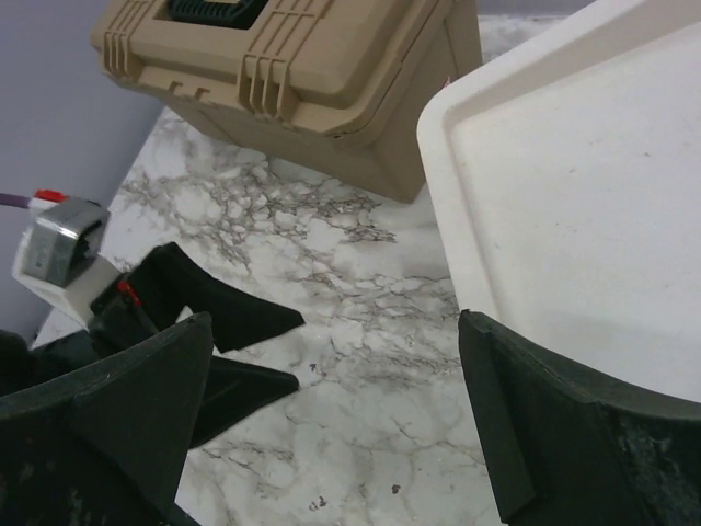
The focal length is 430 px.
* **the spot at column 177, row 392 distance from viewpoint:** 11.9 cm
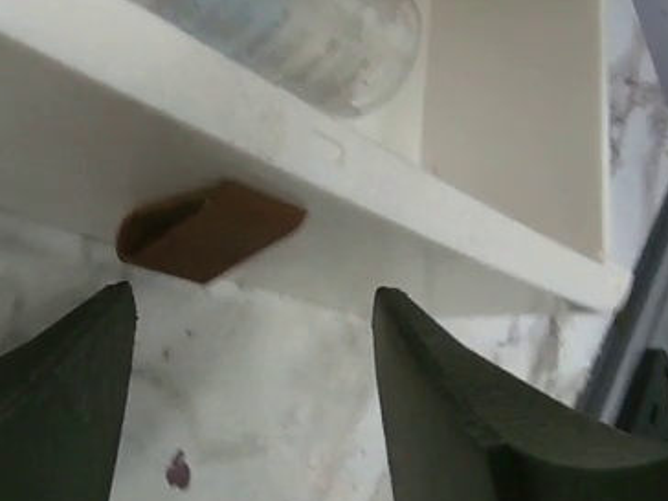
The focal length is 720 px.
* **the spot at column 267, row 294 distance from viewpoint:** 21.4 cm
